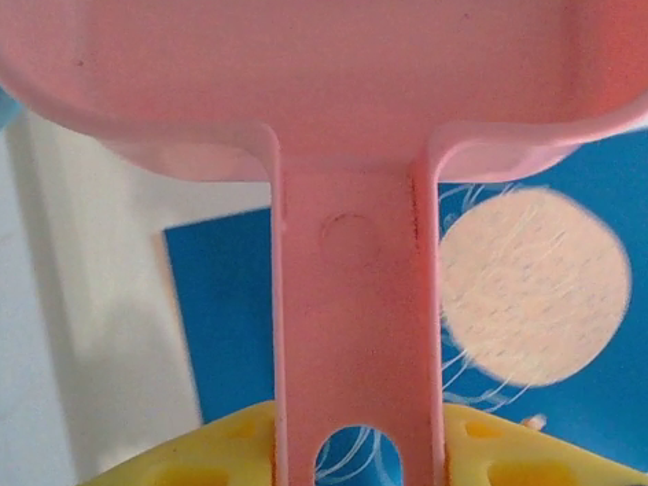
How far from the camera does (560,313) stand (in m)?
0.647

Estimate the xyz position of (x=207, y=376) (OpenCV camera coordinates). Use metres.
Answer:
(-0.144, 0.167, 0.685)

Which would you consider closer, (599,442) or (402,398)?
(402,398)

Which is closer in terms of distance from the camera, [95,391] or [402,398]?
[402,398]

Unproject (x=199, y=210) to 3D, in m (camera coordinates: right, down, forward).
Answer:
(-0.154, -0.040, 0.682)

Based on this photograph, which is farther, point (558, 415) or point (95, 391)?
point (95, 391)

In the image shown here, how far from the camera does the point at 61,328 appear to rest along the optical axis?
0.654 metres

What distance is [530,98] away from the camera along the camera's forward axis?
0.408 feet

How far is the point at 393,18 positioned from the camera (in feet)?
0.424

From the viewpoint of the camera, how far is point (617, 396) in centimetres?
64.2

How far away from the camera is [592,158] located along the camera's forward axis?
638 mm

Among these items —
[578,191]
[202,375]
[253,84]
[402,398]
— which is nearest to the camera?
[402,398]

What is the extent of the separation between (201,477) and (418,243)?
0.152ft

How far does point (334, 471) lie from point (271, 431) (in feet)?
2.106

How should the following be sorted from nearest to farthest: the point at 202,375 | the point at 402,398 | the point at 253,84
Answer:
the point at 402,398 → the point at 253,84 → the point at 202,375

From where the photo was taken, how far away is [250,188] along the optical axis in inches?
26.62

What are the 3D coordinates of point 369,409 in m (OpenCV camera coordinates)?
(0.007, 0.025, 0.083)

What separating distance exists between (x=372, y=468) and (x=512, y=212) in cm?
35.9

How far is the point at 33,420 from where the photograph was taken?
57.4cm

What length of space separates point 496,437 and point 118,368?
2.258 feet

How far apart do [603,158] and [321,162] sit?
653 millimetres

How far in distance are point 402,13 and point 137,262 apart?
618 millimetres

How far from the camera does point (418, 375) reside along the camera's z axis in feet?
0.271
